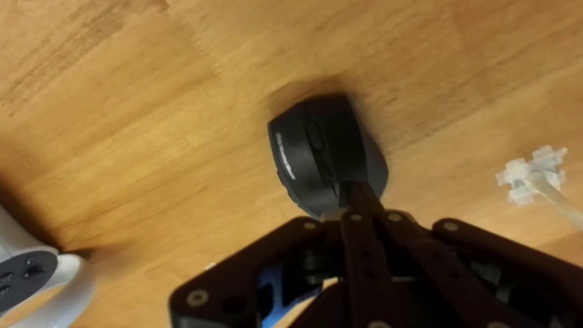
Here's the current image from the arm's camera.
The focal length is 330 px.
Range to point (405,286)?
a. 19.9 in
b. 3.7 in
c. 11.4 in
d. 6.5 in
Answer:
b
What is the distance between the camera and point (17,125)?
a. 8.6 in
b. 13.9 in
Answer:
a
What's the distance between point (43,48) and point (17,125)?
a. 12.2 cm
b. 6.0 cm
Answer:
b
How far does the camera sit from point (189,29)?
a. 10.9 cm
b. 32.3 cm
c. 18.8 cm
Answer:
c
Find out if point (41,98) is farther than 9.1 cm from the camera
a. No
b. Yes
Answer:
b
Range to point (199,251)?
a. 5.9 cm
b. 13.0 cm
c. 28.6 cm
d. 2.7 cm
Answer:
c
